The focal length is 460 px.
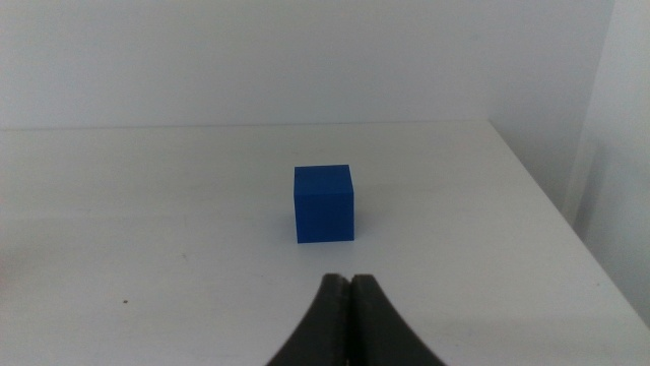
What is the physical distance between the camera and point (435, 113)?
651 mm

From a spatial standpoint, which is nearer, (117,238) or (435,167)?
(117,238)

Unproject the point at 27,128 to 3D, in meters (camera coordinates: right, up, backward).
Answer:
(-0.420, 0.082, -0.666)

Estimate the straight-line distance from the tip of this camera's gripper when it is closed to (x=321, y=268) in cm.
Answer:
25.8

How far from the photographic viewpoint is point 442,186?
48.3 cm

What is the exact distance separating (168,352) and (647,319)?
21.22 inches

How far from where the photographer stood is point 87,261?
39.1 cm

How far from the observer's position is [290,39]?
0.606 metres

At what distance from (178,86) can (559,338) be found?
54.1cm

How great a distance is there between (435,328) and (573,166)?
1.620 feet

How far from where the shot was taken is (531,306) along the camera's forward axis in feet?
1.084

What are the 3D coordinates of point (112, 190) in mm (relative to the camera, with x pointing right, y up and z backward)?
(-223, -6, -498)

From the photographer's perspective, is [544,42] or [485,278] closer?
[485,278]

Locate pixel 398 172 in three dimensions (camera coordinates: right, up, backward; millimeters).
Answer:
(91, 15, -517)

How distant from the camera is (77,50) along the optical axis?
0.616 metres

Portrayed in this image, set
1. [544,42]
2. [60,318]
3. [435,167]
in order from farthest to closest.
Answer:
[544,42] > [435,167] > [60,318]

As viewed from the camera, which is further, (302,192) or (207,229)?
(207,229)

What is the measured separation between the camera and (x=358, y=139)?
600mm

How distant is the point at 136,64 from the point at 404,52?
0.361m

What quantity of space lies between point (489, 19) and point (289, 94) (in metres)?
0.276

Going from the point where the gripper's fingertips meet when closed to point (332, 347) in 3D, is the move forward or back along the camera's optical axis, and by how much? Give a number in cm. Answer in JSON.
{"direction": "back", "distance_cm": 3.9}

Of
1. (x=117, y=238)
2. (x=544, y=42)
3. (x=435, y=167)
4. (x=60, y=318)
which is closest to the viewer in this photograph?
(x=60, y=318)

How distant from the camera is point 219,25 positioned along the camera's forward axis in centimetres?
59.9

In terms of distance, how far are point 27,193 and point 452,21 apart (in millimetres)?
541

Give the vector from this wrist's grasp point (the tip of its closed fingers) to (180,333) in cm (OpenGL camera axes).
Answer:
(-10.3, -7.1, -20.0)

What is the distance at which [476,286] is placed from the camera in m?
0.351

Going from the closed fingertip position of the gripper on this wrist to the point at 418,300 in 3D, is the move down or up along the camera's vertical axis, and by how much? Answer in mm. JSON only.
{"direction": "down", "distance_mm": 53}
